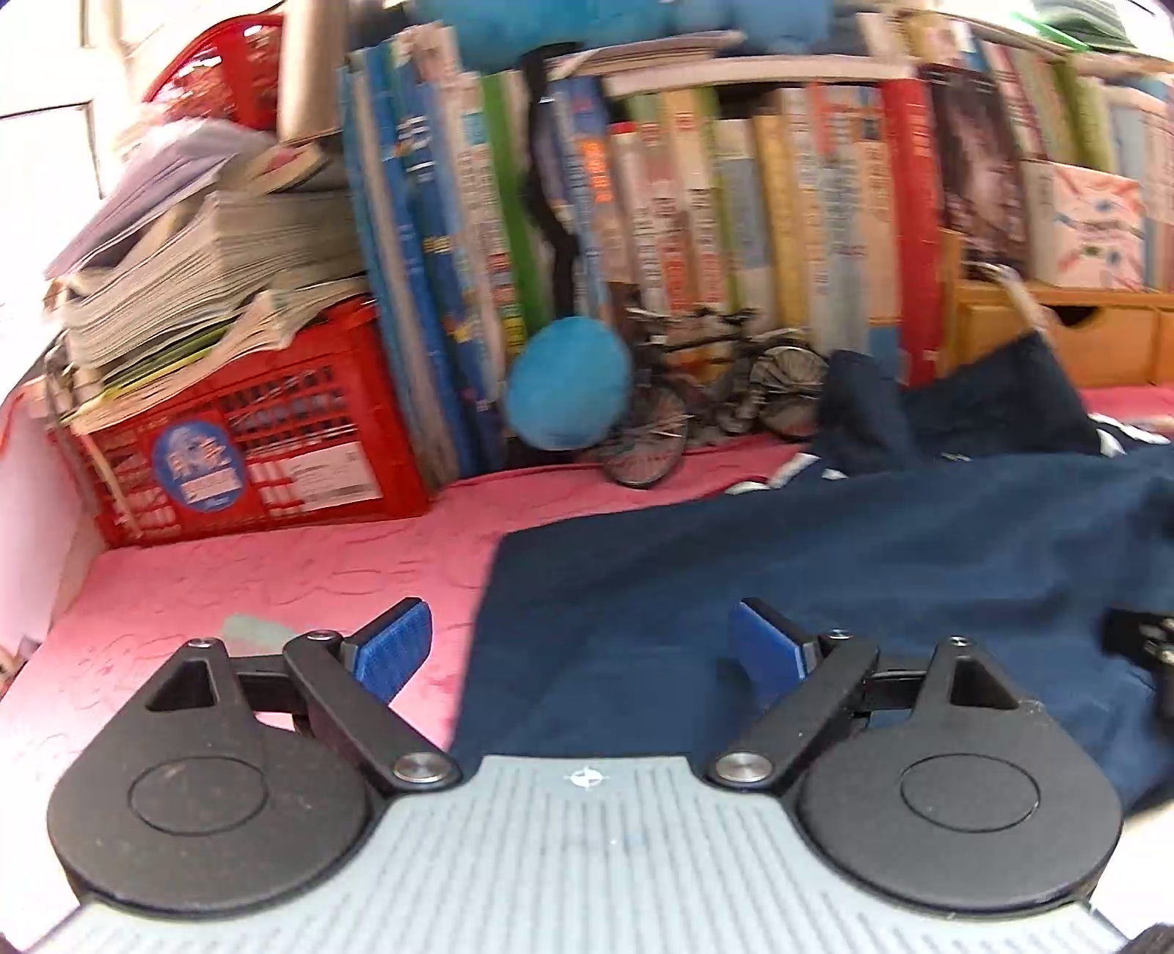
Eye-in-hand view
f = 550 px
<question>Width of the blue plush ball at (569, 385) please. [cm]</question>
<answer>6.5</answer>
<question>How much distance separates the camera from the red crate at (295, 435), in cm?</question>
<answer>32.6</answer>
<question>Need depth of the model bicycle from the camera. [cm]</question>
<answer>33.0</answer>
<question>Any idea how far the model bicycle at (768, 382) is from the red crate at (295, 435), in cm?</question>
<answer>30.8</answer>
